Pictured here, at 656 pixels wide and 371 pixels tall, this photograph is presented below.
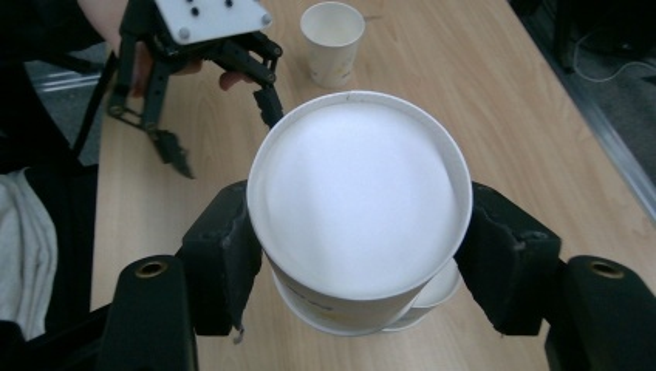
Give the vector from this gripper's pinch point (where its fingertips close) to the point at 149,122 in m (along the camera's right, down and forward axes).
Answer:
(-0.132, -0.050, 0.120)

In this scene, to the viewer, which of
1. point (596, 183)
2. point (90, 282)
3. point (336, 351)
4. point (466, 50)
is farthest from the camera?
point (466, 50)

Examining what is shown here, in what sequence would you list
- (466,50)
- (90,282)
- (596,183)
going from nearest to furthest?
(90,282) < (596,183) < (466,50)

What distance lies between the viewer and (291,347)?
0.315m

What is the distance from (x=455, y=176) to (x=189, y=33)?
0.639 feet

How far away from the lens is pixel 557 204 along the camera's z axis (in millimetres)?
381

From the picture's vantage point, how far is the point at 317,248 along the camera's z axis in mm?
78

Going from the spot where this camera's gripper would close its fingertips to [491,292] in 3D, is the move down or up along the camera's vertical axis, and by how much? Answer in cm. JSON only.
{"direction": "down", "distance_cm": 1.9}

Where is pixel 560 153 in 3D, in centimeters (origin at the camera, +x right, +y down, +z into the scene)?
(28.6, -3.8, 40.9)

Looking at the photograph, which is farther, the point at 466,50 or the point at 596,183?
the point at 466,50

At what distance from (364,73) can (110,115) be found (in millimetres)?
322

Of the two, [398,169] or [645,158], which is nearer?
[398,169]

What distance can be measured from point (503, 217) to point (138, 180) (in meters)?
0.402

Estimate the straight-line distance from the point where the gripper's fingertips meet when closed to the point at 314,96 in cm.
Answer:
34.8

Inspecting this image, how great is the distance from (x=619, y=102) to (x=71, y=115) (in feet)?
6.609

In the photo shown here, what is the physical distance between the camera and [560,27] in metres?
1.301

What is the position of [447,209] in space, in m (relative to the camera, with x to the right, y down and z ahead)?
(0.029, 0.006, 0.081)

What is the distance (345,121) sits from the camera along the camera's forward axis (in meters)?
0.091

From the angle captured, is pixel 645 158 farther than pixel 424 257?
Yes

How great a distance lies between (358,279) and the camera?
0.075 m

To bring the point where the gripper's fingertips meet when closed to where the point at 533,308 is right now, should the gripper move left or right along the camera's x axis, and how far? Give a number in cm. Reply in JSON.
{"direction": "right", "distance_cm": 3.6}

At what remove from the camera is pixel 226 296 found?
0.072 m

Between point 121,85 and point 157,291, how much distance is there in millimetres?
204

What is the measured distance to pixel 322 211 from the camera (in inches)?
3.22

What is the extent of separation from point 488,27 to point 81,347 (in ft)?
2.100

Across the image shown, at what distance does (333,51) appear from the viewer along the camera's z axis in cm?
37.5

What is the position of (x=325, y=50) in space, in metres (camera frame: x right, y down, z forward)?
(-0.002, -0.151, 0.375)
